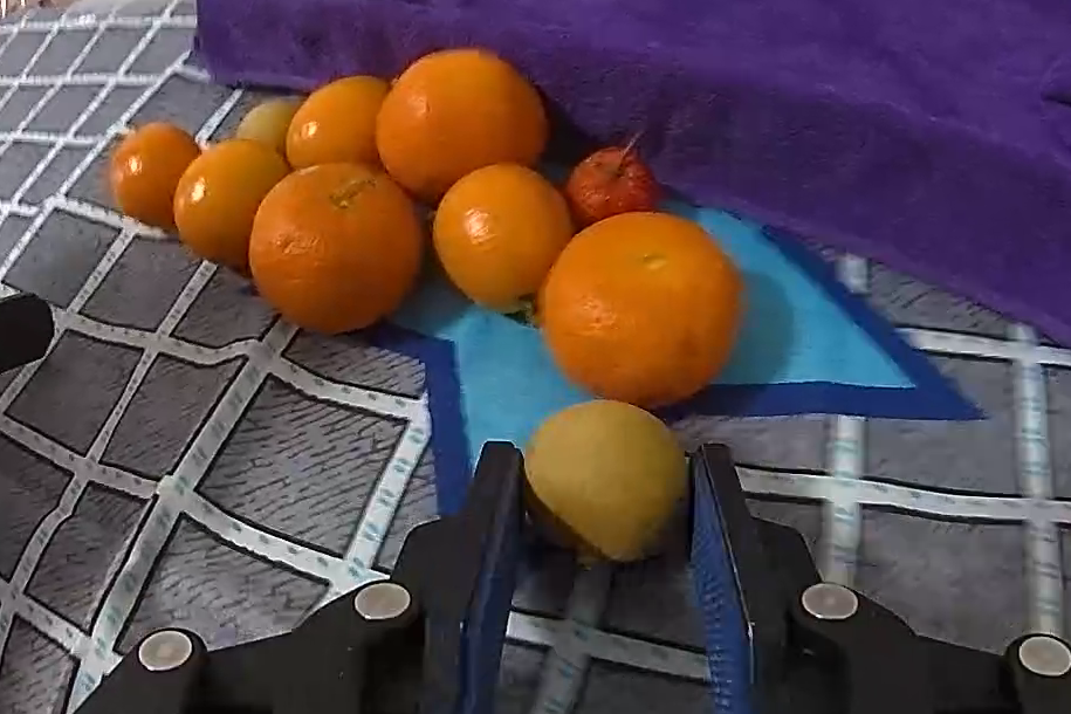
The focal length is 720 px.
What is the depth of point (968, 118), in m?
0.19
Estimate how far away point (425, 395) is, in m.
0.15
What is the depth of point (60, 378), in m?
0.15
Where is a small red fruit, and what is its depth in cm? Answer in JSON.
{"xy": [606, 185], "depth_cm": 16.2}
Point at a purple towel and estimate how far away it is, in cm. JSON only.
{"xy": [939, 84], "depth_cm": 20.1}
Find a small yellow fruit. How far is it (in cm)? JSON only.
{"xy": [606, 469], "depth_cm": 10.8}
